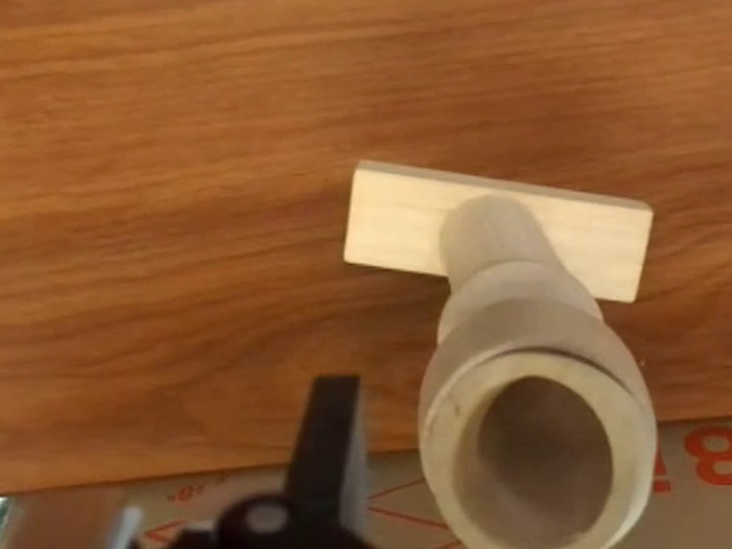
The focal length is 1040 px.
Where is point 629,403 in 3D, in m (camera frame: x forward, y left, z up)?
(0.188, -0.049, -0.024)

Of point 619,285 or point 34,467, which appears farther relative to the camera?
point 34,467

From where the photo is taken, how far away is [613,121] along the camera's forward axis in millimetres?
338

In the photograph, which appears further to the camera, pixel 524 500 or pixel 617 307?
pixel 617 307

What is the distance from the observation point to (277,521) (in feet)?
0.374

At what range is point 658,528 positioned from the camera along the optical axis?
34.0cm

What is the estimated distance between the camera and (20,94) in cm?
35.5

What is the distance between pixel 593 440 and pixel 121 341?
225 millimetres

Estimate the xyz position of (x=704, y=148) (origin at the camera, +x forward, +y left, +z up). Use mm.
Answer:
(337, -112, 42)

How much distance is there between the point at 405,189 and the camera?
0.306 m

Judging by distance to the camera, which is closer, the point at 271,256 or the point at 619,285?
the point at 619,285

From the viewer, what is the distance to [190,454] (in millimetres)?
392

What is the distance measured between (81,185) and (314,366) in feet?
0.329

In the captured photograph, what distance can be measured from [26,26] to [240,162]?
0.079 metres

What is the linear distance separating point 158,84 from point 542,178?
0.130 metres

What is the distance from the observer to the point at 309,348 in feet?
1.227

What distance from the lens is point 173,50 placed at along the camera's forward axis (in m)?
0.346

